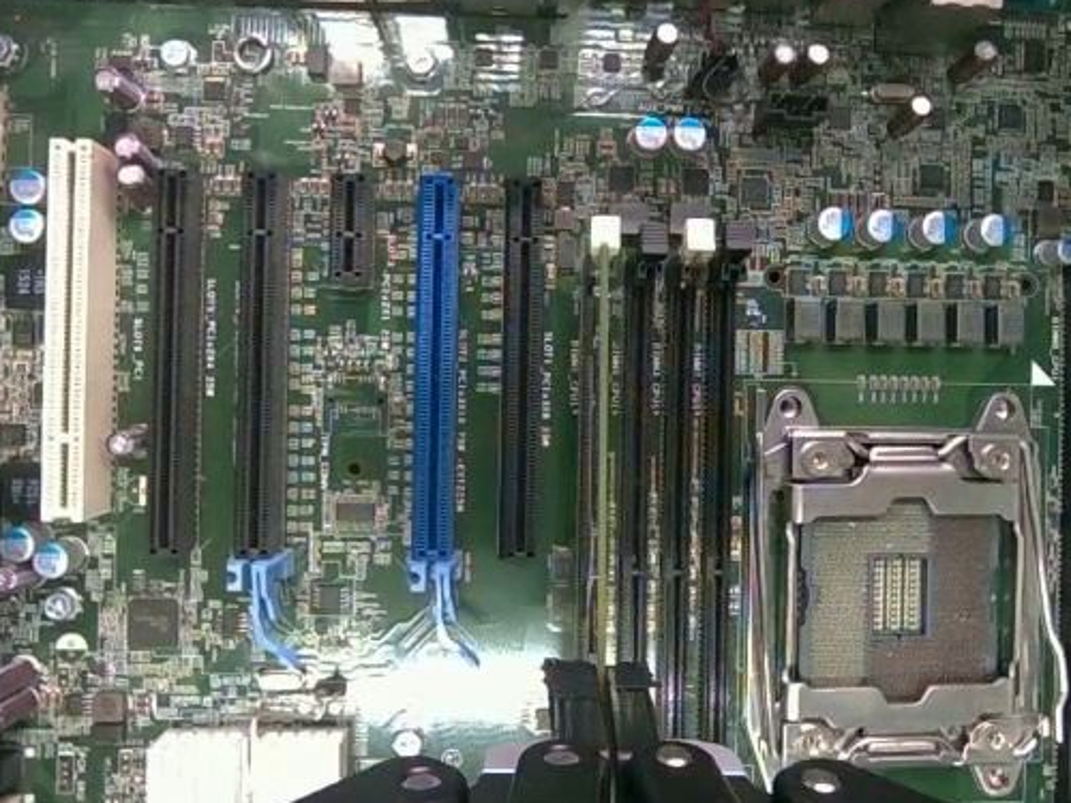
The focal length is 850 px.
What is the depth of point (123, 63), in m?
0.20
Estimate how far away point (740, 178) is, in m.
0.21
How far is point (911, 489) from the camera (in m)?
0.21
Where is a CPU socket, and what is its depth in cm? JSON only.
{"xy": [900, 628], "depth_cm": 21.2}
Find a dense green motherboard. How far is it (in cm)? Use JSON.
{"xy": [896, 335], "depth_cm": 21.0}
